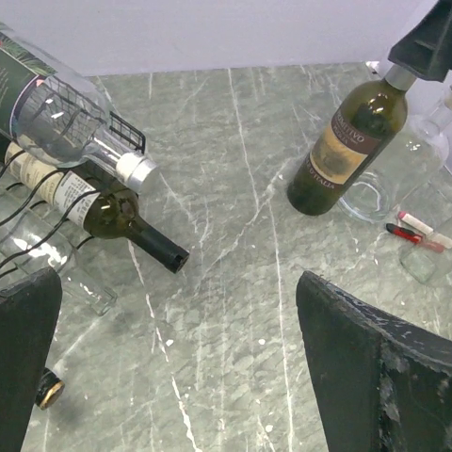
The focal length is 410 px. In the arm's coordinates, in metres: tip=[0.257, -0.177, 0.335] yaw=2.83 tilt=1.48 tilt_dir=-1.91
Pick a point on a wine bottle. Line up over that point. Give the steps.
Wine bottle: at (10, 82)
Going straight down, the gripper lands at: (111, 417)
Error right in the picture ≈ -0.131 m
Error up in the picture ≈ 0.237 m
Picture right, in the arm's axes = (cos(yaw), sin(yaw)) = (cos(2.83), sin(2.83)) = (-0.952, 0.307)
Picture up, in the arm's axes = (-sin(yaw), cos(yaw)) = (-0.307, -0.952)
Move = error right × picture right + error up × picture up = -0.131 × (-0.952, 0.307) + 0.237 × (-0.307, -0.952) = (0.052, -0.266) m
Target = tip + move = (0.257, -0.177) + (0.052, -0.266) = (0.309, -0.443) m
Length of the move = √(0.052² + (-0.266)²) = 0.271 m
Lined up to begin with (within 0.02 m)? 0.271 ≥ 0.02, so no
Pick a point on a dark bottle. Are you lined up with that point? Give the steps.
Dark bottle: at (368, 121)
Going straight down, the gripper lands at: (111, 417)
Error right in the picture ≈ 0.239 m
Error up in the picture ≈ 0.287 m
Picture right, in the arm's axes = (cos(yaw), sin(yaw)) = (cos(2.83), sin(2.83)) = (-0.952, 0.307)
Picture up, in the arm's axes = (-sin(yaw), cos(yaw)) = (-0.307, -0.952)
Move = error right × picture right + error up × picture up = 0.239 × (-0.952, 0.307) + 0.287 × (-0.307, -0.952) = (-0.316, -0.200) m
Target = tip + move = (0.257, -0.177) + (-0.316, -0.200) = (-0.059, -0.377) m
Length of the move = √((-0.316)² + (-0.200)²) = 0.374 m
Lined up (within 0.02 m)? 0.374 ≥ 0.02, so no
